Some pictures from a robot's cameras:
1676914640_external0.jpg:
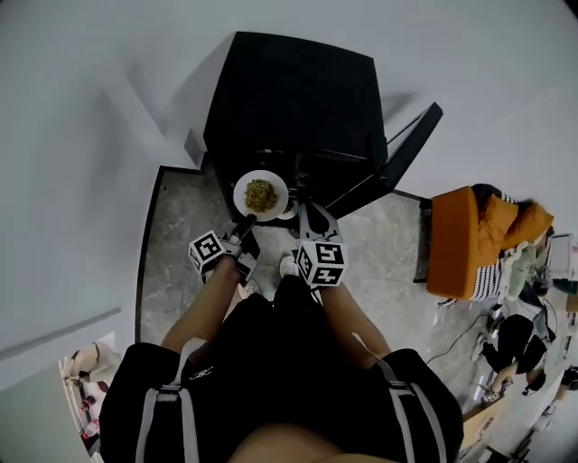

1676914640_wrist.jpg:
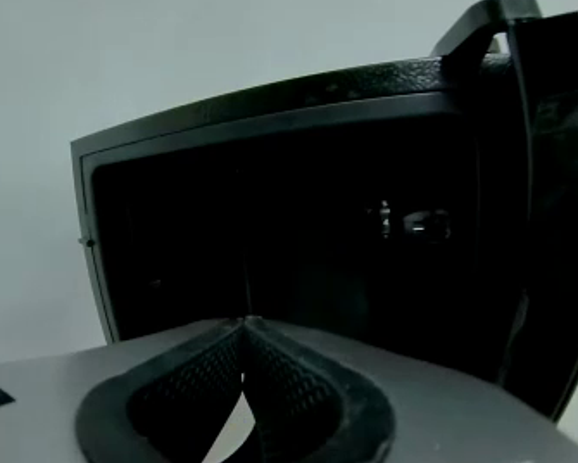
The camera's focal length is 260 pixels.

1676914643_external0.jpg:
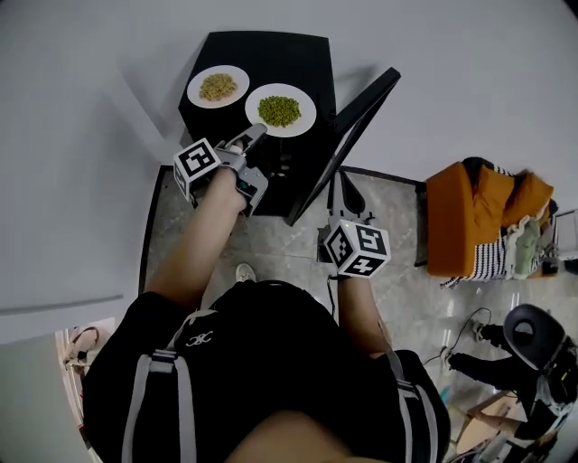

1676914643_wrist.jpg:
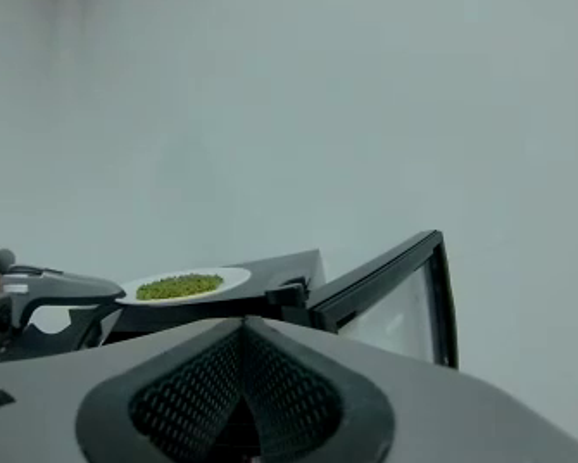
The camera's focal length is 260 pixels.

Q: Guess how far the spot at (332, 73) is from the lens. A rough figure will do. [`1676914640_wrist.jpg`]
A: 0.13 metres
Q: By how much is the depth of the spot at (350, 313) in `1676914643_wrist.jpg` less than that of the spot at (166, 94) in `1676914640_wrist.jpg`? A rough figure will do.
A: 0.28 metres
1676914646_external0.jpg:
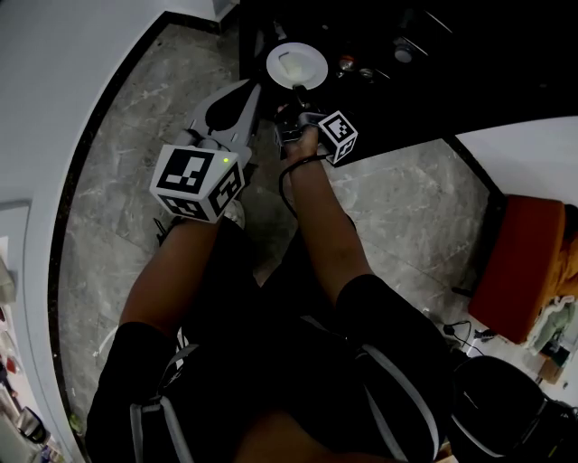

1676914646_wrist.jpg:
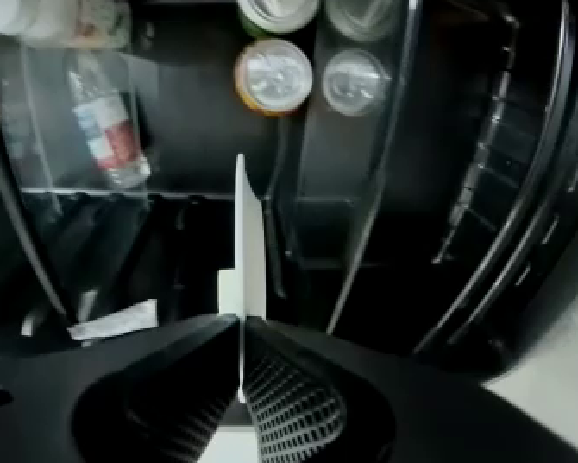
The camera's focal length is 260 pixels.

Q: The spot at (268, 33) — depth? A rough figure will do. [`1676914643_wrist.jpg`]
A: 0.56 metres
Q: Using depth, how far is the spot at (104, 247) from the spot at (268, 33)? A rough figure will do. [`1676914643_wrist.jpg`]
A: 0.81 metres
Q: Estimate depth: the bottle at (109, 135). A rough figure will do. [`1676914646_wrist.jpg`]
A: 0.25 metres
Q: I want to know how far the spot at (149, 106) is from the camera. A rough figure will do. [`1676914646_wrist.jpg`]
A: 0.28 metres
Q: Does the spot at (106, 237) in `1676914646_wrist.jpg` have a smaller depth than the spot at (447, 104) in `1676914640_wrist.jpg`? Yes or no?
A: no
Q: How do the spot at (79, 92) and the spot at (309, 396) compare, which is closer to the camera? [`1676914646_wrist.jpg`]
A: the spot at (309, 396)
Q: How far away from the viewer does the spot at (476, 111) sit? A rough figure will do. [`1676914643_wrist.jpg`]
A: 0.50 metres
